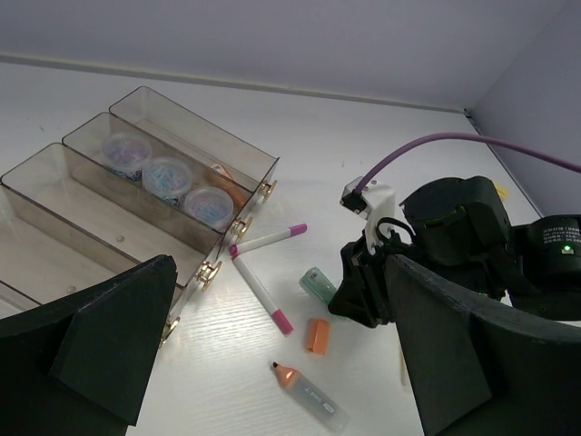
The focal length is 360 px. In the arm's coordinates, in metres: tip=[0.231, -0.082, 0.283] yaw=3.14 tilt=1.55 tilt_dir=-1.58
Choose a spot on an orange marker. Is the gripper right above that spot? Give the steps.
Orange marker: at (295, 383)
Where the gripper would land: (201, 398)
Error right in the image: about 0.099 m
Error up in the image: about 0.019 m
Image right, in the arm's axes = (cos(yaw), sin(yaw)) = (cos(3.14), sin(3.14)) = (-1.000, 0.002)
Image up, in the arm's axes = (-sin(yaw), cos(yaw)) = (-0.002, -1.000)
Move = error right * image right + error up * image up = 0.099 * (-1.000, 0.002) + 0.019 * (-0.002, -1.000) = (-0.099, -0.019) m
Goal = tip + move = (0.231, -0.082) + (-0.099, -0.019) = (0.132, -0.101) m
Distance to move = sqrt((-0.099)^2 + (-0.019)^2) = 0.101 m
Lined up (within 0.02 m)? 0.101 >= 0.02, so no
